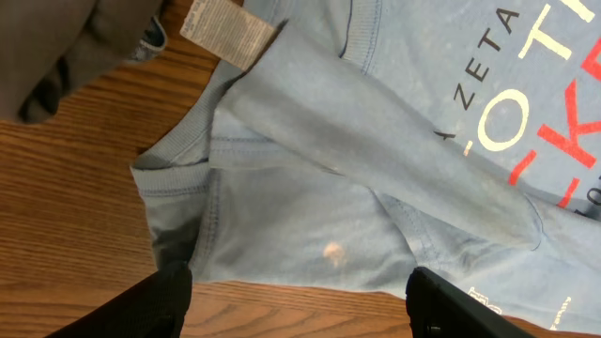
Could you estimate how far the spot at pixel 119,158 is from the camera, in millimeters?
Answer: I'd say 170 millimeters.
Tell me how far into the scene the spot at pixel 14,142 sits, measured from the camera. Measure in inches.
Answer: Depth: 6.3 inches.
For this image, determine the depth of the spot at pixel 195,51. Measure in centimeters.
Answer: The depth is 15.8 centimeters.
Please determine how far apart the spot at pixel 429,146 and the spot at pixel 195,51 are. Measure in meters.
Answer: That's roughly 0.146 meters.
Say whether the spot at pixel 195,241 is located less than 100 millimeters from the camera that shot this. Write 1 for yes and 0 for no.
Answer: 0
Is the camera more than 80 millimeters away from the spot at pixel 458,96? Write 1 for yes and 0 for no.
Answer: 1
